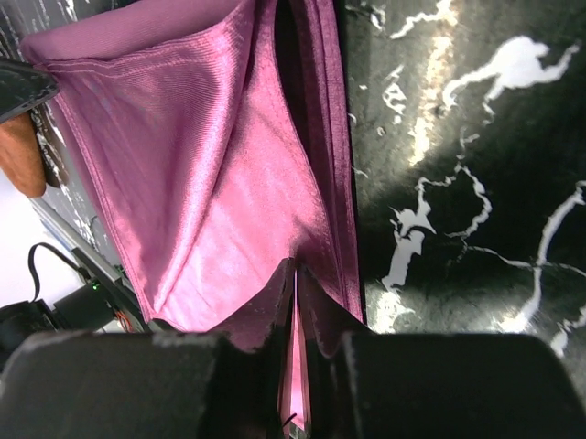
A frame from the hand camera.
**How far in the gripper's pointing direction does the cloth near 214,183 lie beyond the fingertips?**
32 millimeters

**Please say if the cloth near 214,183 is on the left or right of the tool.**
Left

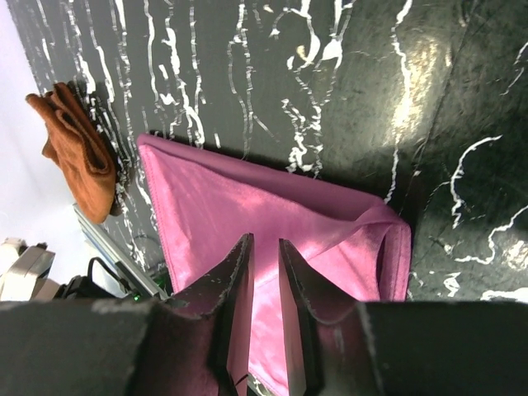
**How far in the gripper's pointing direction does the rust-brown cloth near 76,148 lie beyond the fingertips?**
221 millimeters

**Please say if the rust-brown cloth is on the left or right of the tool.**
Left

